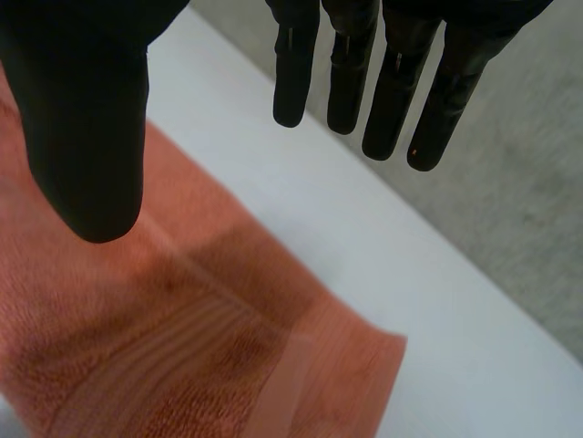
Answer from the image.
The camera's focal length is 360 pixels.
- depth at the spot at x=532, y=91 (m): 0.473
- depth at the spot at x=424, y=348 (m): 0.439
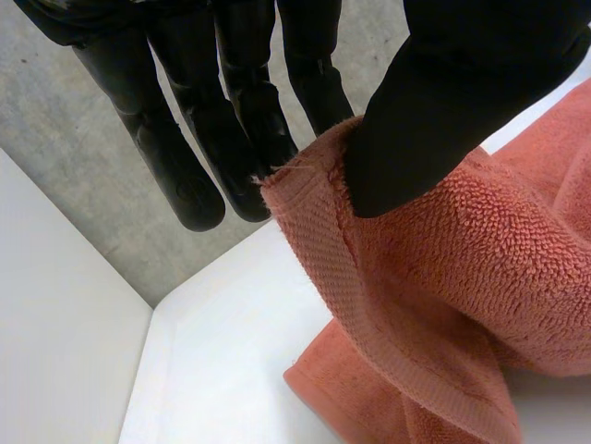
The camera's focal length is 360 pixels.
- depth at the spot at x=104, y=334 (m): 0.541
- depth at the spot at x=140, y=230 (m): 0.706
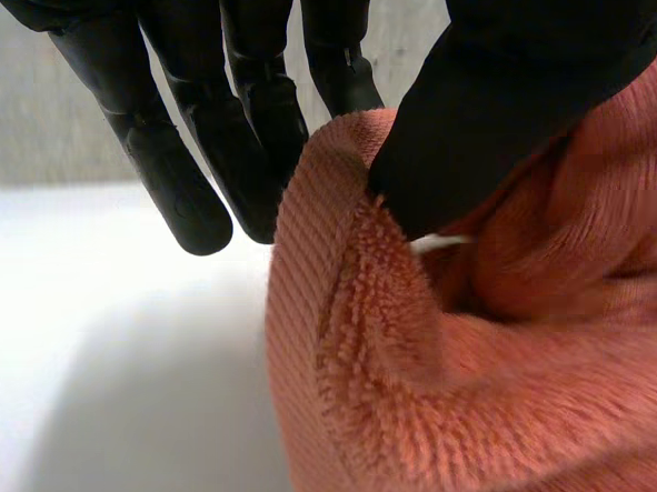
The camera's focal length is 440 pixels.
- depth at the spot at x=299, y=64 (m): 0.583
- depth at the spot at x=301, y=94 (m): 0.598
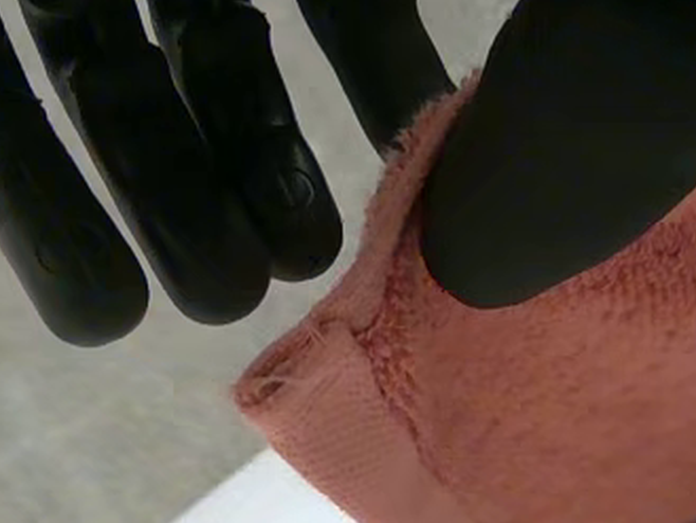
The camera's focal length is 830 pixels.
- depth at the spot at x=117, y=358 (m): 0.694
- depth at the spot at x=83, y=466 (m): 0.689
